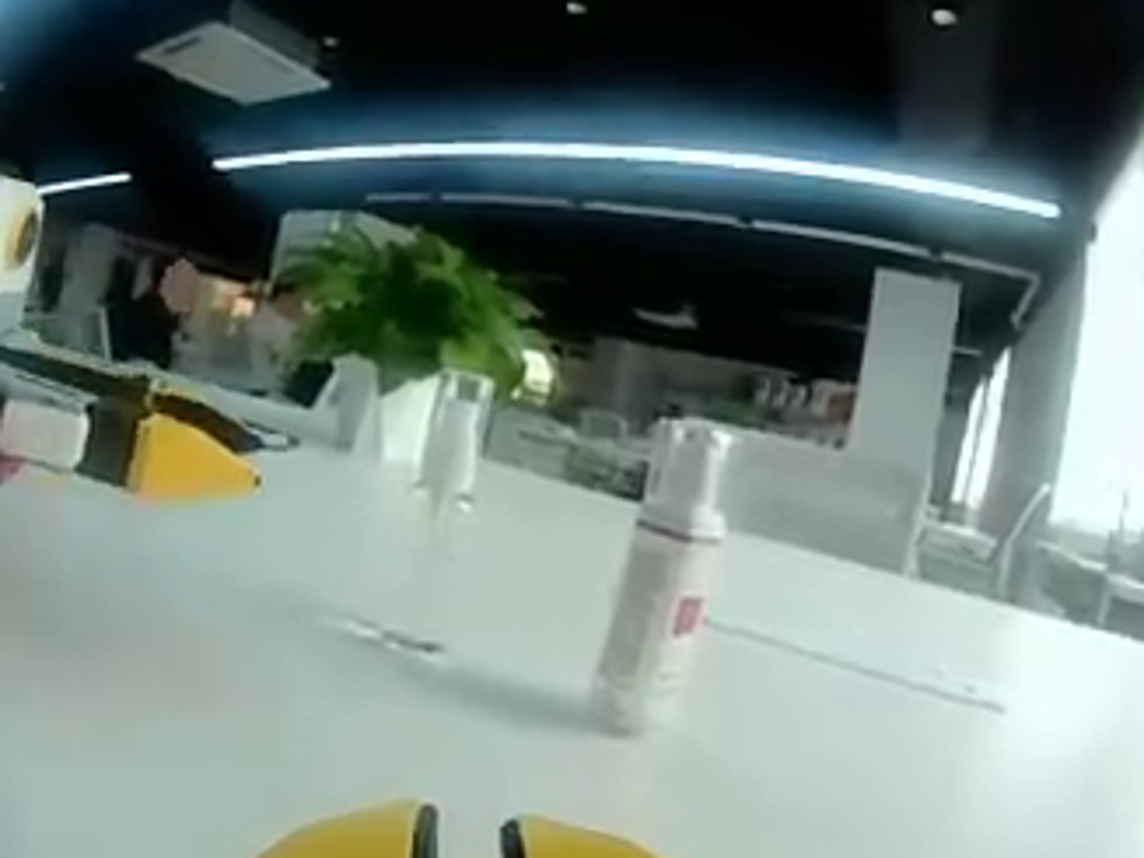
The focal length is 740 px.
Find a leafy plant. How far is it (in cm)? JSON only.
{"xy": [421, 309], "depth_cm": 90.2}
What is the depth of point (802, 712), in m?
0.327
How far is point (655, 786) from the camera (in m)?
0.230
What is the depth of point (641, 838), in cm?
19.3
